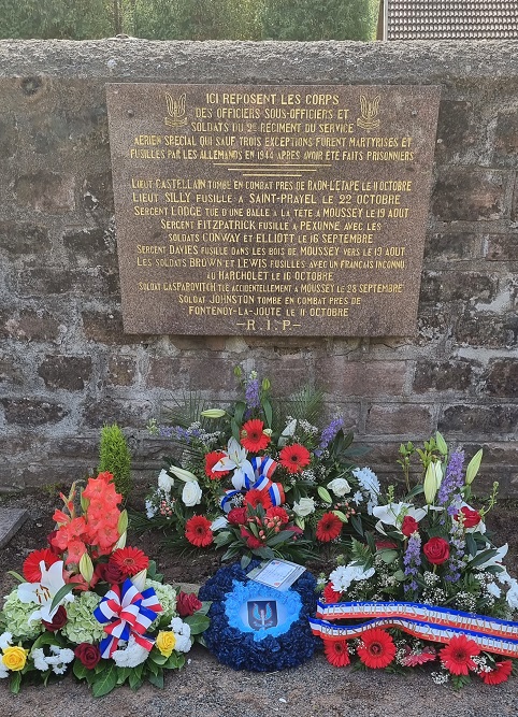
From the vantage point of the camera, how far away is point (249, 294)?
2957 mm

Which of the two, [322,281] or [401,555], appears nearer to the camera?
[401,555]

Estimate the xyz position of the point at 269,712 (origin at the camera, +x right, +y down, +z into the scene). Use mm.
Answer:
(33, 1146, 1938)

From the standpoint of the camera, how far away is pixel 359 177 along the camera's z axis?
108 inches

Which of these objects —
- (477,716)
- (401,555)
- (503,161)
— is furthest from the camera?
(503,161)

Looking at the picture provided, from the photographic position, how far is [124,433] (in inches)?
128

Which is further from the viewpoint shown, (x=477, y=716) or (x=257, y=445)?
(x=257, y=445)

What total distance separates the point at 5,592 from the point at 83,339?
1238 millimetres

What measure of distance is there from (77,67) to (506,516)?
3.01 meters

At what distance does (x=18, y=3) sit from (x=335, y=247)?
43.3 feet

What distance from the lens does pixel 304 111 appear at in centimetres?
265

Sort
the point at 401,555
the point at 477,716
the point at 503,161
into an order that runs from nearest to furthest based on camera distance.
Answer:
1. the point at 477,716
2. the point at 401,555
3. the point at 503,161

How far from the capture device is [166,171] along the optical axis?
2.75 m

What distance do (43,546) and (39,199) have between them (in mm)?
1665

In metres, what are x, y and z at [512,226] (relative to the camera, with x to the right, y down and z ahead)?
(1.19, -0.62, 2.82)

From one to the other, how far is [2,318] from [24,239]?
1.44 ft

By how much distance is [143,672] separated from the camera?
2.06 metres

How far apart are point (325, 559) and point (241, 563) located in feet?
1.44

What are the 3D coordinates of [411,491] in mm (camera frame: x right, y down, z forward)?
(650, 570, 2557)

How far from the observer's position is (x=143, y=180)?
2764mm

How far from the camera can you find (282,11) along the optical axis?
44.1ft

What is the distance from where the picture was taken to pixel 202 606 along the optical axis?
2287mm

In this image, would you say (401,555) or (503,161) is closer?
(401,555)
